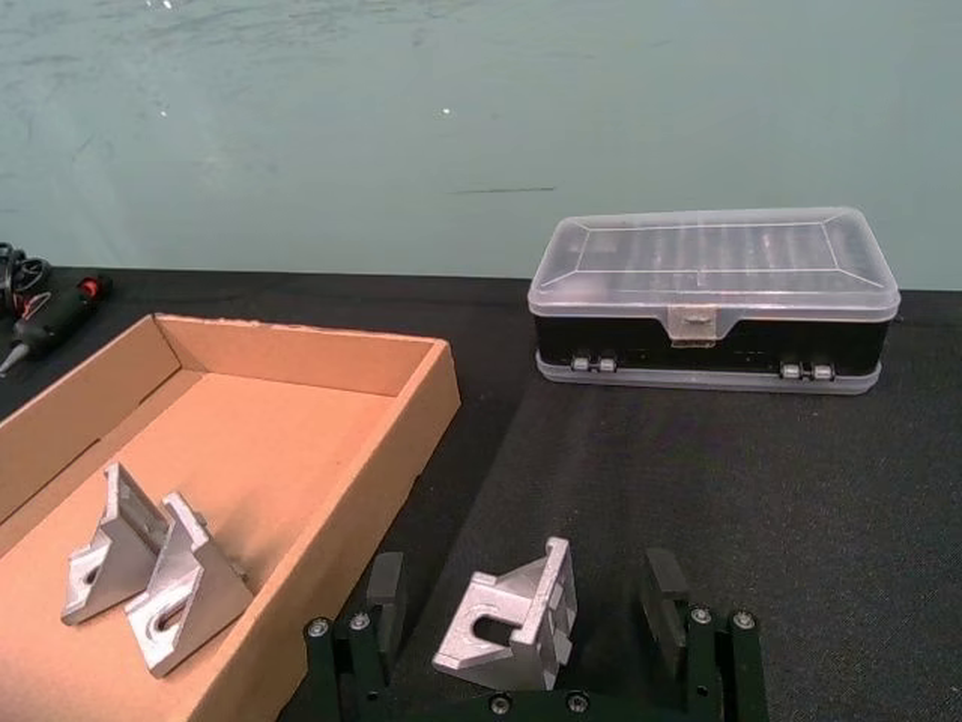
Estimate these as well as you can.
* **the table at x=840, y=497 depth value (cm):** 22.5
* **true length of the plastic case (cm):** 15.4
* **lens-to-box distance (cm):** 26.9
* **the plastic case depth (cm):** 26.1
